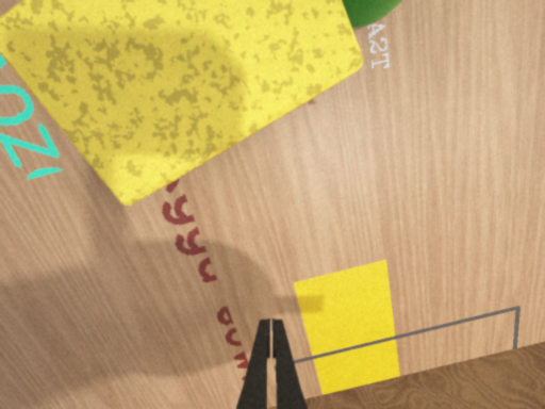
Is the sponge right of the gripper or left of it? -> Should be left.
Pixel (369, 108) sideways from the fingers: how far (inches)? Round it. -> Something like 2 in to the right.
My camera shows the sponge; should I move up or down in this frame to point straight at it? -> Up in the wrist-cam view.
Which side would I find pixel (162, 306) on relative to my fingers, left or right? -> I'd say left.
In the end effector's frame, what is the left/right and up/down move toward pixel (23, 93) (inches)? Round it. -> 4 in to the left and 5 in up in the tool frame.
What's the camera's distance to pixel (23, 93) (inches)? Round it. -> 4 in.
